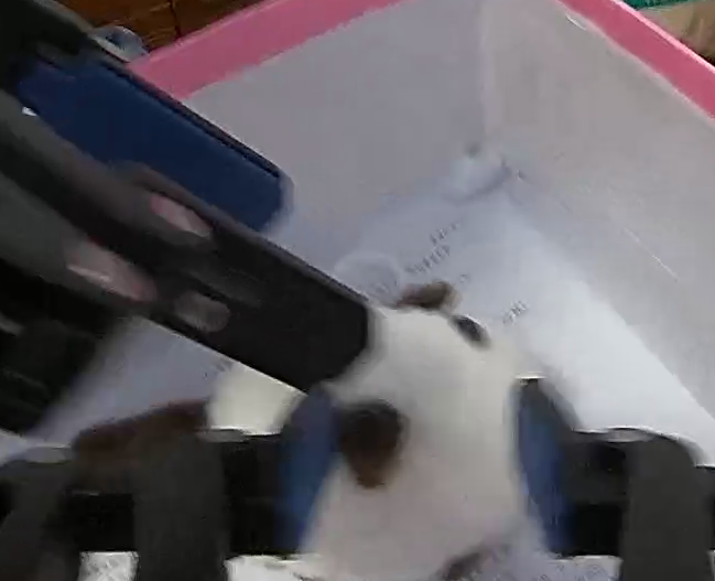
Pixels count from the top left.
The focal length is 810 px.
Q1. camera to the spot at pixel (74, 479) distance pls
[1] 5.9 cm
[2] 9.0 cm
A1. [2] 9.0 cm

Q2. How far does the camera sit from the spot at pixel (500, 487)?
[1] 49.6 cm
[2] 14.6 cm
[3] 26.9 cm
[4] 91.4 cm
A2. [2] 14.6 cm

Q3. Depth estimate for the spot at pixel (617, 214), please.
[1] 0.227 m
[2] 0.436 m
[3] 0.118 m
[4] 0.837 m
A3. [1] 0.227 m

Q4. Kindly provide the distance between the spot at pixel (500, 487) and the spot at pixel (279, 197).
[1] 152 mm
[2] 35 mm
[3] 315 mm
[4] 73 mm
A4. [4] 73 mm

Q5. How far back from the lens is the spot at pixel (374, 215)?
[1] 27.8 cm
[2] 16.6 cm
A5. [1] 27.8 cm

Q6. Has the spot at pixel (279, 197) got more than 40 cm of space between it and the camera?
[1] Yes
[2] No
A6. [2] No

